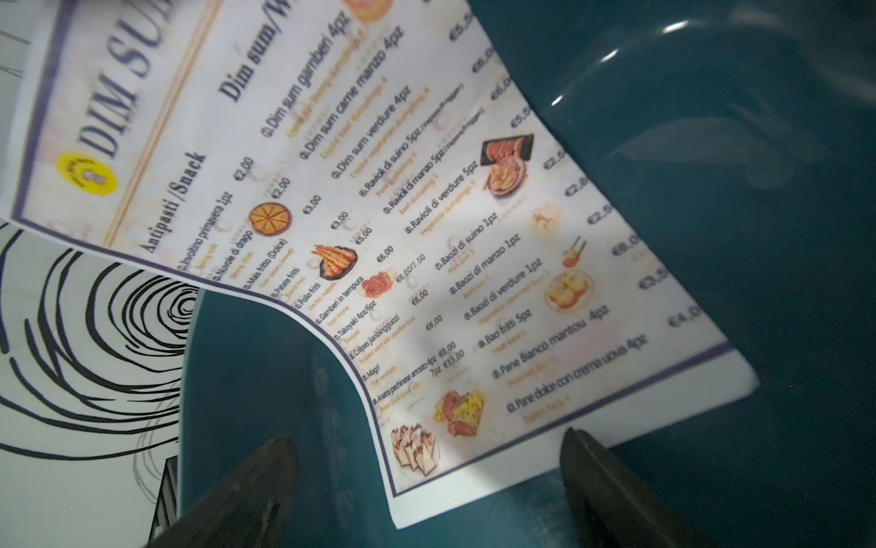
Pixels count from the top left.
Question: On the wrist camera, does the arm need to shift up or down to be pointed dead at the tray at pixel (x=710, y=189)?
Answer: Up.

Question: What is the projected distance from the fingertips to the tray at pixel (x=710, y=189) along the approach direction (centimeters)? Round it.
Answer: About 2 cm.

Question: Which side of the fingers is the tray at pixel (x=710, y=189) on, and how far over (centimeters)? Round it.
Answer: 7 cm right.

